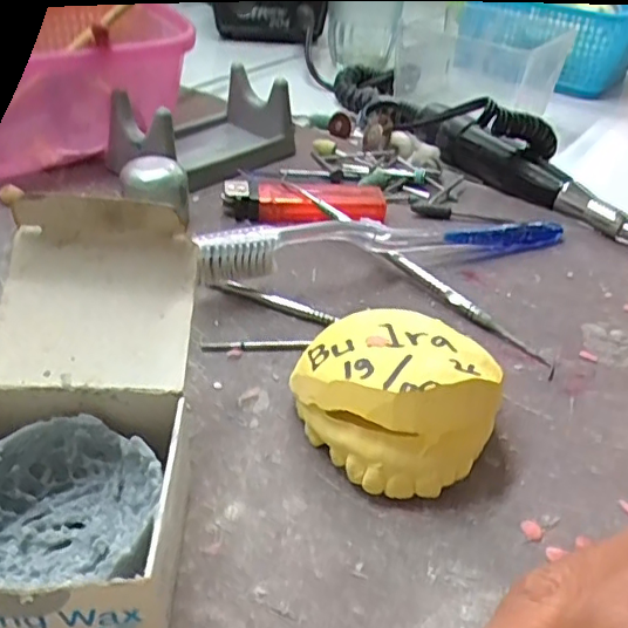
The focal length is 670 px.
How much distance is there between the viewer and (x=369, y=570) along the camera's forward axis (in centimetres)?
17.4

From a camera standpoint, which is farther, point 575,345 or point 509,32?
point 509,32

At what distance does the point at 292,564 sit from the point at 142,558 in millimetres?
51

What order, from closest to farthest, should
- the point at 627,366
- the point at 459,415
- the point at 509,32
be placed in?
1. the point at 459,415
2. the point at 627,366
3. the point at 509,32

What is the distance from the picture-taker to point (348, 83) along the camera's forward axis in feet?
1.53

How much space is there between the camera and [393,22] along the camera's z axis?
1.642ft

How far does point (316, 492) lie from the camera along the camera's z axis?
19.4 centimetres

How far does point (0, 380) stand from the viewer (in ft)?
0.56

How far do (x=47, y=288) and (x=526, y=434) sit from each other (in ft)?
0.51

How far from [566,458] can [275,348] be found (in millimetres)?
104

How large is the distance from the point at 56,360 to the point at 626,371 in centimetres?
20.0

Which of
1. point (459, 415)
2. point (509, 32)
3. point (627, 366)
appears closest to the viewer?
point (459, 415)

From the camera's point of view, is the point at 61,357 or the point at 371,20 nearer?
the point at 61,357

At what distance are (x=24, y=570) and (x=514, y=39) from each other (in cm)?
49.8

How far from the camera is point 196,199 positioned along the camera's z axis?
1.104 feet

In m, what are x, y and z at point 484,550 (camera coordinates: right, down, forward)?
(0.047, 0.065, 0.183)

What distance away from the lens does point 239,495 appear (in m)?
0.19

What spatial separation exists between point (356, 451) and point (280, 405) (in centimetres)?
3.9

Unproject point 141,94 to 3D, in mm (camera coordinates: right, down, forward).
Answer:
(-96, -122, 370)

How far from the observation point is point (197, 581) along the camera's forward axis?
168 millimetres

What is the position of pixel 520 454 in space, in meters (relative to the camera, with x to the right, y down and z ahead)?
(0.066, 0.044, 0.211)

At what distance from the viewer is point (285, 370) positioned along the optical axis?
0.23m

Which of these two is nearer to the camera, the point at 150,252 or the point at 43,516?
the point at 43,516
